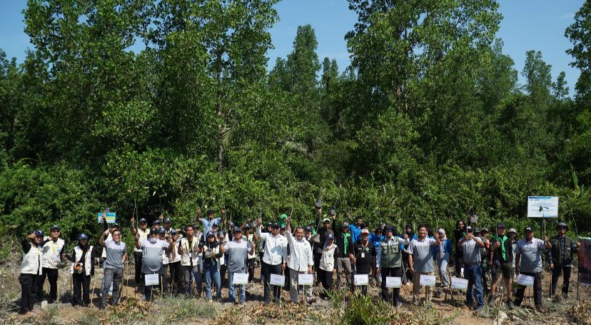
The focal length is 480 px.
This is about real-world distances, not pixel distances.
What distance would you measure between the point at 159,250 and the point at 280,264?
2426 mm

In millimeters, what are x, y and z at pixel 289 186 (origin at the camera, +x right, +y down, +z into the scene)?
(-224, 869, 17688)

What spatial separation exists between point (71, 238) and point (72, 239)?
0.03 metres

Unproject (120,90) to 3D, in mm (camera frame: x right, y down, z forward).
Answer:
(-6054, -2491, 16562)

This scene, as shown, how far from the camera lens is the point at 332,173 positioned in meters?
20.5

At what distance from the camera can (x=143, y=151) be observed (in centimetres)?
1609

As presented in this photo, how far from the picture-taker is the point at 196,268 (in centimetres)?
987

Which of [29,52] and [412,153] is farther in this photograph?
[29,52]

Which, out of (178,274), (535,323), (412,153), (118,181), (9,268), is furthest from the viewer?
(412,153)

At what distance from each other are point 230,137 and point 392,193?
635 centimetres

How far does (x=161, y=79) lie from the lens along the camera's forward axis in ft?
56.9

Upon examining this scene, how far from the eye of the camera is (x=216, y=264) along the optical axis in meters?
9.70

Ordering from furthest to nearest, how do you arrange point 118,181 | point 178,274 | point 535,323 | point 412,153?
point 412,153, point 118,181, point 178,274, point 535,323

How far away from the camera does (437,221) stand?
15008 millimetres

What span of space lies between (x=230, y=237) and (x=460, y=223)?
5.56 metres

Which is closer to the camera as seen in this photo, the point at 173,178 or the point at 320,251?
the point at 320,251

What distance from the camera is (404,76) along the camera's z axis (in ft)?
66.0

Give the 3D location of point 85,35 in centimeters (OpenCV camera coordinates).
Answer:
(-705, -426, 1608)

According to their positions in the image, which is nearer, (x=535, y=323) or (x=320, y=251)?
(x=535, y=323)

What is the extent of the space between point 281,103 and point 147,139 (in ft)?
17.0

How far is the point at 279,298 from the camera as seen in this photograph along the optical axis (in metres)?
9.63

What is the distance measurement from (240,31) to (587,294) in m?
13.5

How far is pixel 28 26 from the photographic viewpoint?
52.6 ft
